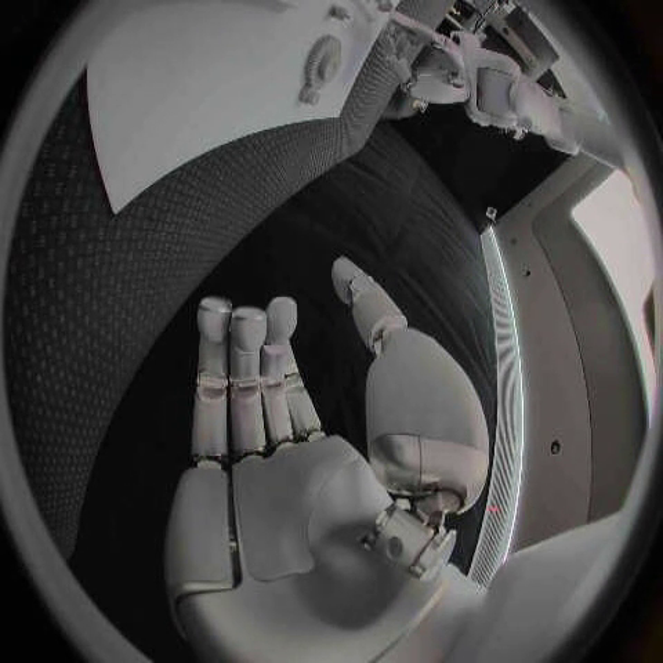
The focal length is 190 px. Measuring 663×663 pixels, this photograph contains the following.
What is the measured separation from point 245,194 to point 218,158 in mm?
81

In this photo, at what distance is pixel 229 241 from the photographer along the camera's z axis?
0.825ft

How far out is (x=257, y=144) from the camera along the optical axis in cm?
17.1

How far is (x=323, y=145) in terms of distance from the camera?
318 millimetres

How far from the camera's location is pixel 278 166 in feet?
0.792

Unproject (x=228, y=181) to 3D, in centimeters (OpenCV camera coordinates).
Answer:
(-11.7, -13.9, 17.3)

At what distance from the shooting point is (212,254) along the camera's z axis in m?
0.227

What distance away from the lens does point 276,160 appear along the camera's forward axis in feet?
0.745

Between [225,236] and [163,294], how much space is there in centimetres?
11.1

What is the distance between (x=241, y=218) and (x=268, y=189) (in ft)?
0.207

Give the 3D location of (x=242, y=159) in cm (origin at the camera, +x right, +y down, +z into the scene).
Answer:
(-10.0, -15.9, 16.8)

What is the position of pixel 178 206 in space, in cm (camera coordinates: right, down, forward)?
(-14.4, -9.5, 12.9)

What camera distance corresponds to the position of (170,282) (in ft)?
0.560

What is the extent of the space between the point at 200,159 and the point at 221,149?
0.082ft

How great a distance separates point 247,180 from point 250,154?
1.35 inches

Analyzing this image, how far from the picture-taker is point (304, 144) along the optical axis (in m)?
0.257

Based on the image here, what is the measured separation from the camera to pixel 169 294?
17.8 cm

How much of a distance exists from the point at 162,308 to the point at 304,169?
325 millimetres
